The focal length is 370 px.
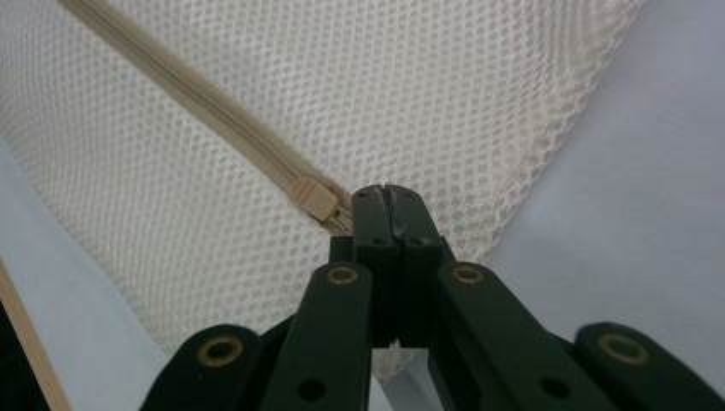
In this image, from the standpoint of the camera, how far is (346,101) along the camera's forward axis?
136 millimetres

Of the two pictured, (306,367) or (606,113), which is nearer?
(306,367)

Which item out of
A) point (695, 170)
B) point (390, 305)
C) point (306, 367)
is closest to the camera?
point (306, 367)

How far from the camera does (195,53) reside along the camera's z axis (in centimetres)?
15.3

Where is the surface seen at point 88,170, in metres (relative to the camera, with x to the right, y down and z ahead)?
(-0.122, -0.015, 0.164)

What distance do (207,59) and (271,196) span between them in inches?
2.79

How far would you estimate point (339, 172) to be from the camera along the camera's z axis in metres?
0.123

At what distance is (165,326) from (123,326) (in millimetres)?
41

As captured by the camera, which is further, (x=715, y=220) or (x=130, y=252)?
(x=130, y=252)

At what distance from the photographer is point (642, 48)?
4.80 inches

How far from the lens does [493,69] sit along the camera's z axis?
0.122m

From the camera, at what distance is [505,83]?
118mm

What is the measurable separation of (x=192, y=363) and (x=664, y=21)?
0.165 metres

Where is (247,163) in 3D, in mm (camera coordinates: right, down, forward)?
(-41, -15, 133)

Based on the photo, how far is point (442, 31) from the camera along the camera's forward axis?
13.4cm

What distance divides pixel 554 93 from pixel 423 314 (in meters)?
0.075

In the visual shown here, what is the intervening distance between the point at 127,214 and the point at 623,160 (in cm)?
18.1

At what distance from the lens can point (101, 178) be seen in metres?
0.161

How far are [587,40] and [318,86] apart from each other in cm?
9.1

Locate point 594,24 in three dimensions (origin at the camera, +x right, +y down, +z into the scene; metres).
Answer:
(0.074, -0.057, 0.117)

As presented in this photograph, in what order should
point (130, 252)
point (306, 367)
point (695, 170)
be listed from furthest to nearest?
point (130, 252) → point (695, 170) → point (306, 367)

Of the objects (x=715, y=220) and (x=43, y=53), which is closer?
(x=715, y=220)

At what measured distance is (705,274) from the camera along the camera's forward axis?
0.097 metres
